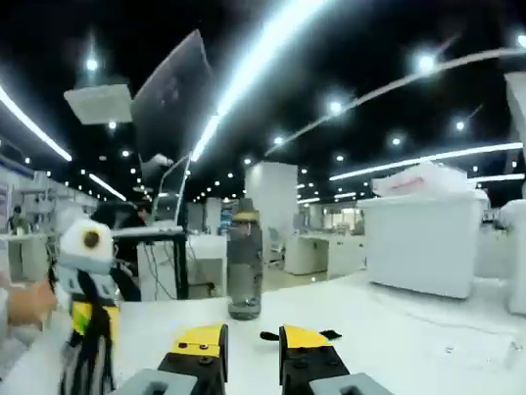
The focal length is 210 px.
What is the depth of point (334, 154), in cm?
472.5
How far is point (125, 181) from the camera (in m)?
5.103
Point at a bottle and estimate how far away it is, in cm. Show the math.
Pixel: (244, 252)
Opposite edges: (227, 259), (262, 259)
Apparent span = 262 - 227 = 35 px
Actual span ~ 6.9 cm
Distance = focal length * actual span / apparent span = 210 * 6.9 / 35 = 41.4 cm
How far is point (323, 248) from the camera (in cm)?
376.6
